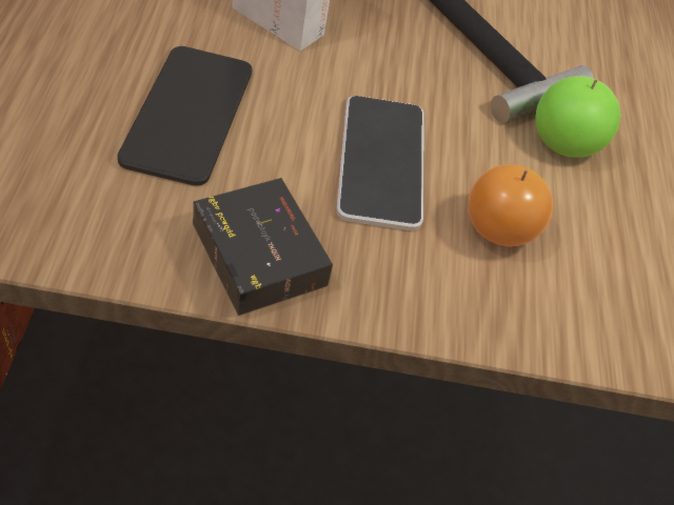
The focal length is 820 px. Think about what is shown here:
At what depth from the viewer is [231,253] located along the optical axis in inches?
23.67

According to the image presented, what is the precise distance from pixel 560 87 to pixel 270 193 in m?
0.281

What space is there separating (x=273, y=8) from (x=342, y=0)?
0.338 ft

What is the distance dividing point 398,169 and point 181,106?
197 mm

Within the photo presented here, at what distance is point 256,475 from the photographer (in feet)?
4.501

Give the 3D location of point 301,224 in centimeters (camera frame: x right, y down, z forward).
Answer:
(-2.7, -2.1, 62.7)

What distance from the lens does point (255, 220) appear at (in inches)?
24.53

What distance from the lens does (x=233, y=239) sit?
23.98 inches

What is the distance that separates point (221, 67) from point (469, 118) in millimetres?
235

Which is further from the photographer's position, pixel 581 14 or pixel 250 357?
pixel 250 357

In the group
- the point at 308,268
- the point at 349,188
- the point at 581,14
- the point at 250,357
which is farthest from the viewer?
the point at 250,357

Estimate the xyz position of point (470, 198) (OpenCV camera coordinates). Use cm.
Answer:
(10.8, -4.4, 66.6)

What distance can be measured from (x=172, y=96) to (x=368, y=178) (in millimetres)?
189

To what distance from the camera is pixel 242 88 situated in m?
0.742

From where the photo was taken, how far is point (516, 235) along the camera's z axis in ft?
2.120

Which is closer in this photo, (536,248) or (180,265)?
(180,265)

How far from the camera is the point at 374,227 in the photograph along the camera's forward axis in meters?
0.675

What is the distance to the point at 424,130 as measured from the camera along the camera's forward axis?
0.755m

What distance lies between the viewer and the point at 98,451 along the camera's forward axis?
1.357 metres

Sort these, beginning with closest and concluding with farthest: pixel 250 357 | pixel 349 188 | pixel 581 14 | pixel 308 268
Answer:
1. pixel 308 268
2. pixel 349 188
3. pixel 581 14
4. pixel 250 357

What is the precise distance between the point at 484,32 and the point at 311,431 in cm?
83.5

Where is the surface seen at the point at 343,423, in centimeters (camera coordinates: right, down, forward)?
(1.2, 30.2, 145.2)

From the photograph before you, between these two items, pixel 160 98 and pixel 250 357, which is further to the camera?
pixel 250 357
